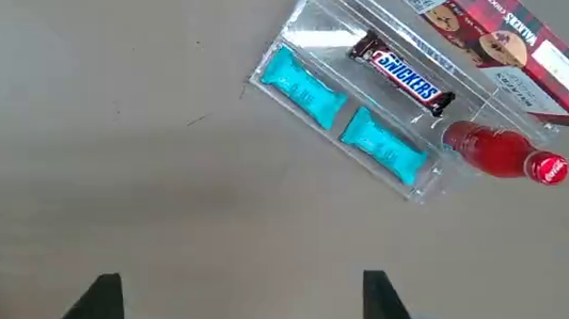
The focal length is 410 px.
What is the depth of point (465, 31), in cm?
39.8
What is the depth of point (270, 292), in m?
0.65
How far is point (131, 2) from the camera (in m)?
0.60
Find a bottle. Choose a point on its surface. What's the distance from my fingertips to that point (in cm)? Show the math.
Where the fingertips would meet: pixel (246, 273), depth ~ 15.6 cm
Bottle: pixel (504, 154), depth ~ 41.2 cm
Forward = object depth - fingertip depth = 41.2 - 15.6 = 25.6 cm
Right of the fingertips ~ 24.4 cm
Down from the fingertips ~ -2.9 cm
Distance = sqrt(forward**2 + right**2 + down**2) = sqrt(25.6**2 + 24.4**2 + (-2.9)**2) = 35.5 cm
